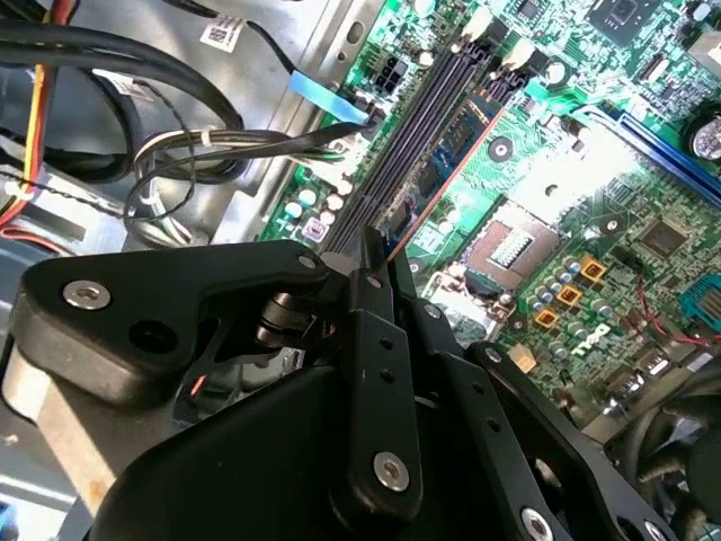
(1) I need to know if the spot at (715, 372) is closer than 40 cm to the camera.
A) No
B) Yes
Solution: B) Yes
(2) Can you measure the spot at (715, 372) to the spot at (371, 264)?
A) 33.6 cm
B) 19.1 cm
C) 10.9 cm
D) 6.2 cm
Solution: B) 19.1 cm
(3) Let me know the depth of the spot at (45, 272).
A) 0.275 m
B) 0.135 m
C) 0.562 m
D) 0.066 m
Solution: D) 0.066 m
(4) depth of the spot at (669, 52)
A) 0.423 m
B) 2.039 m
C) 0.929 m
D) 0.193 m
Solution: D) 0.193 m
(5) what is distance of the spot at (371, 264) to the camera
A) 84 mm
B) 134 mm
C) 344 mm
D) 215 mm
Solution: B) 134 mm
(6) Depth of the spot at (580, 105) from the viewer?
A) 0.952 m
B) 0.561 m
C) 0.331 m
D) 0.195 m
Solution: D) 0.195 m
